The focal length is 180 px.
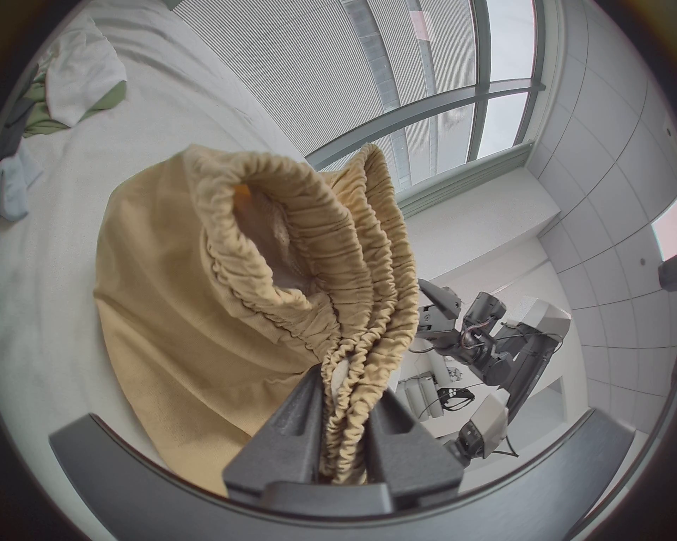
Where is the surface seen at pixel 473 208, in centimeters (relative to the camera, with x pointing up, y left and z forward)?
(71.4, -156.5, 173.8)

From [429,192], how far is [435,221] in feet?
1.16

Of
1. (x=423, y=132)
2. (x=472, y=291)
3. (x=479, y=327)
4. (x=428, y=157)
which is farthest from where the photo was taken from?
(x=472, y=291)

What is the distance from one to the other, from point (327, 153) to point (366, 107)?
0.44 metres

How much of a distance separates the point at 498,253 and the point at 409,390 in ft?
6.55

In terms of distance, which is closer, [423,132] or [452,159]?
[423,132]

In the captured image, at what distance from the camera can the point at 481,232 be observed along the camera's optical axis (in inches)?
66.01

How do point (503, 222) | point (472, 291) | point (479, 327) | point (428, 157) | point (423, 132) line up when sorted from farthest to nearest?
point (472, 291) > point (503, 222) > point (428, 157) > point (423, 132) > point (479, 327)

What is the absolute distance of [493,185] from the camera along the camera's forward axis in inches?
66.04

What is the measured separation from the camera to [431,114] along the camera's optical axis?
3.250 feet

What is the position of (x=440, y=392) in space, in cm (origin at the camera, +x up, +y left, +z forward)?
(-145.0, -122.5, 175.1)

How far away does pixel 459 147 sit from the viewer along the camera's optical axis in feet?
4.52

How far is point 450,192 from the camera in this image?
1754mm

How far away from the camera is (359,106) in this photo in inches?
38.89

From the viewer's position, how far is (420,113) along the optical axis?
0.98m

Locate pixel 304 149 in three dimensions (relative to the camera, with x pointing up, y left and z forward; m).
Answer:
(0.892, 0.243, 1.186)

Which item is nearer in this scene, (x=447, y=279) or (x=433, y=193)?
(x=433, y=193)

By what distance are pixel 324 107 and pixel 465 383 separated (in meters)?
3.06

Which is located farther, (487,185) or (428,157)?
(487,185)

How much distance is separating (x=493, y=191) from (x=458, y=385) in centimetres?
240.5

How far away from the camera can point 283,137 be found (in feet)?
2.52

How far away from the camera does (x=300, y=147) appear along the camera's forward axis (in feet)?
3.78

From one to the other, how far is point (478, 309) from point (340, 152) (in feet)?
4.30
